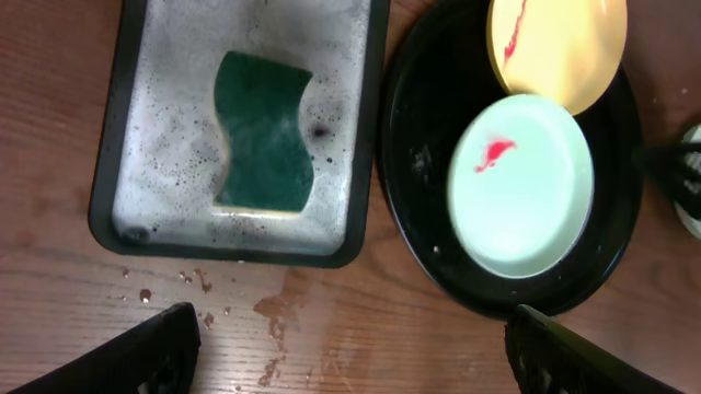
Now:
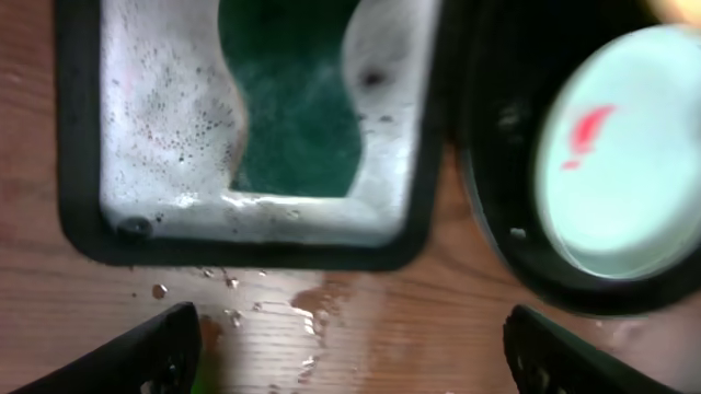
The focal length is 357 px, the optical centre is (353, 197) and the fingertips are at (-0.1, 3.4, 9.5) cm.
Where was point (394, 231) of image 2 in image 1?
[338, 243]
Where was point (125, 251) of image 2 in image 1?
[129, 250]
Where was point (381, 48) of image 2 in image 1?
[324, 113]
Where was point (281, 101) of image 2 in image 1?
[255, 142]
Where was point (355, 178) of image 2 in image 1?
[308, 202]
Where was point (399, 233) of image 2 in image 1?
[341, 245]
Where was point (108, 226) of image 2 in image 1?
[116, 231]
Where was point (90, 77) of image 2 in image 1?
[121, 122]
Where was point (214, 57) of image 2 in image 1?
[208, 114]
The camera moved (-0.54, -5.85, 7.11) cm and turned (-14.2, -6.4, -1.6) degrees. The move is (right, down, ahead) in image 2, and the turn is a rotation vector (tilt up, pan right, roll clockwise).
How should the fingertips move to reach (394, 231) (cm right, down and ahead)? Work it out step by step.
Same point in image 1: (338, 243)
Lens distortion: small
Without the rotation = (338, 243) rotated by (14.2, 6.4, 1.6) degrees = (378, 154)
Disparity in y = 154 - 231 = -77 px
Pixels from centre = 154 - 197 = -43 px
Depth = (focal length * move down - pixels from centre * move ahead) / disparity = (357 * (-5.85) - (-43) * 7.11) / (-77) = (-2088.45 - (-305.73)) / (-77) = -1782.72 / (-77) = 23.2 cm
Right of the camera = (x - centre x) * depth / focal length = (394 - 353) * 23.2 / 357 = 2.7 cm
Down from the camera = (y - centre y) * depth / focal length = (231 - 197) * 23.2 / 357 = 2.2 cm
From the fingertips = (right, down, depth) - fingertips = (2.7, 2.2, 23.2) - (-0.1, 3.4, 9.5) = (2.8, -1.2, 13.7) cm
Would the fingertips close on that exact spot? no
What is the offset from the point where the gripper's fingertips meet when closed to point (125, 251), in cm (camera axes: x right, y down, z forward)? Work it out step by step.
Same point in image 1: (129, 250)
Lens distortion: small
Without the rotation = (129, 250) rotated by (14.2, 6.4, 1.6) degrees = (182, 155)
Disparity in y = 155 - 251 = -96 px
Pixels from centre = 155 - 197 = -42 px
Depth = (focal length * move down - pixels from centre * move ahead) / disparity = (357 * (-5.85) - (-42) * 7.11) / (-96) = (-2088.45 - (-298.62)) / (-96) = -1789.83 / (-96) = 18.6 cm
Right of the camera = (x - centre x) * depth / focal length = (125 - 353) * 18.6 / 357 = -11.9 cm
Down from the camera = (y - centre y) * depth / focal length = (251 - 197) * 18.6 / 357 = 2.8 cm
From the fingertips = (right, down, depth) - fingertips = (-11.9, 2.8, 18.6) - (-0.1, 3.4, 9.5) = (-11.8, -0.6, 9.1) cm
Would the fingertips close on that exact spot? no
